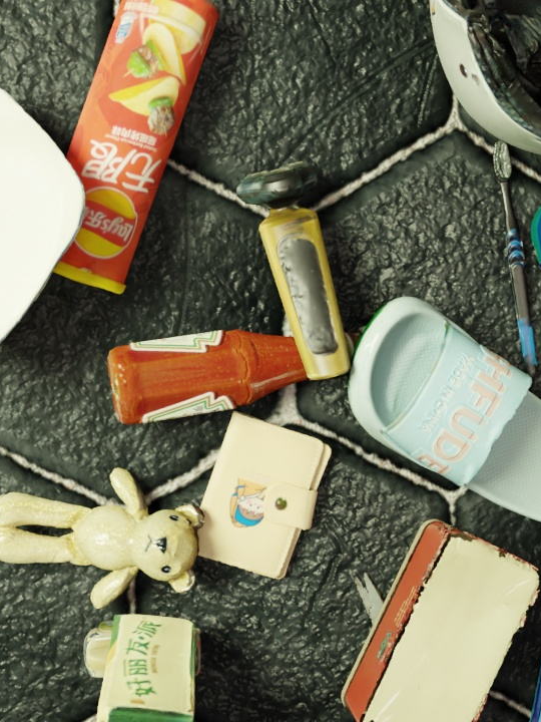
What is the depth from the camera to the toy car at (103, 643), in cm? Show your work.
Edges: (83, 650), (200, 645)
True span across the view ≈ 9.1 cm
Span in pixels = √((200 - 83)² + (650 - 645)²) = 117 px
Focal length ≈ 920 px
Depth = focal length · true span / span in pixels = 920 · 9.1 / 117 = 71.6 cm
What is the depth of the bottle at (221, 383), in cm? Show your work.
Edges: (110, 386), (302, 360)
True span across the view ≈ 14.3 cm
Span in pixels = √((302 - 110)² + (386 - 360)²) = 194 px
Depth = focal length · true span / span in pixels = 920 · 14.3 / 194 = 67.8 cm
